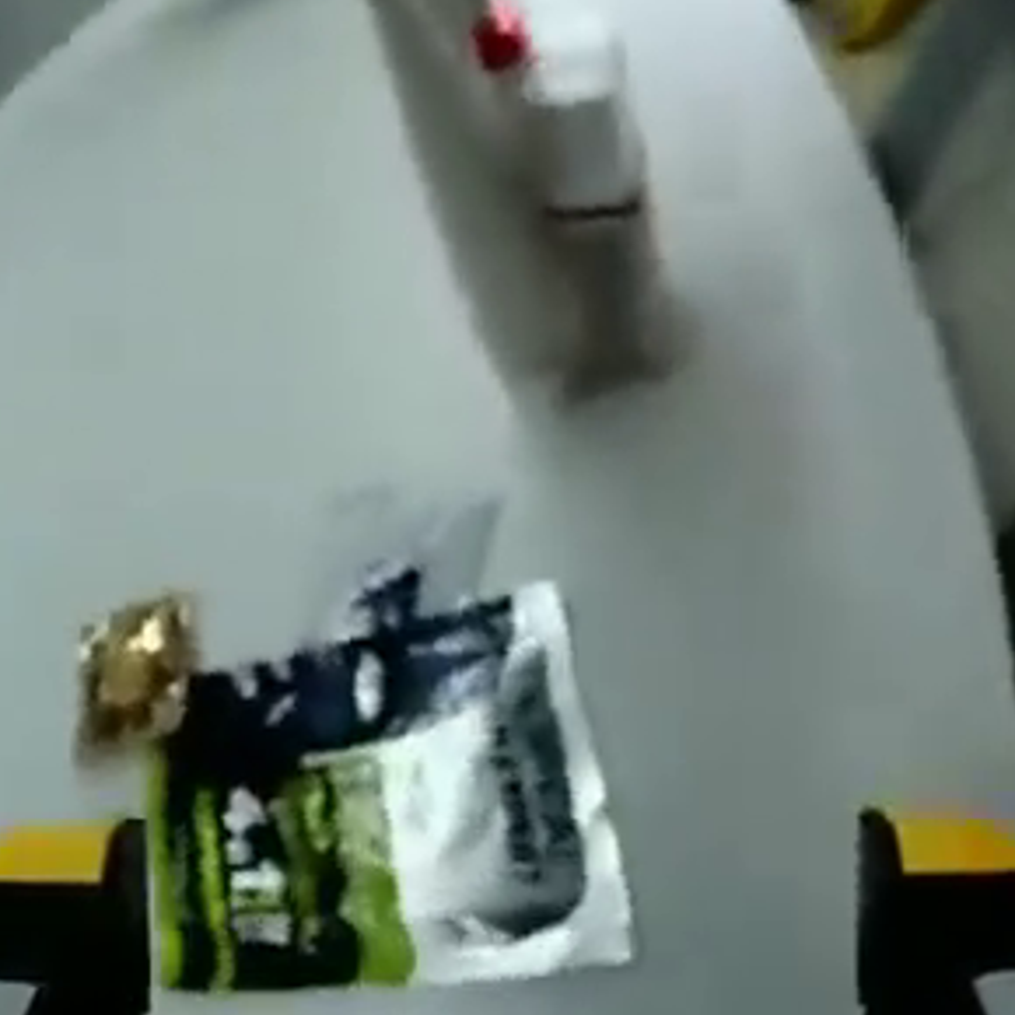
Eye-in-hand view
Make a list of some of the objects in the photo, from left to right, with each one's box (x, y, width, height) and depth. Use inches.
1. gold foil packet: [77, 592, 123, 164]; 10.4 in
2. green and black packet: [150, 584, 484, 406]; 8.3 in
3. clear plastic packet: [308, 486, 192, 158]; 10.2 in
4. white bottle: [528, 21, 151, 375]; 7.6 in

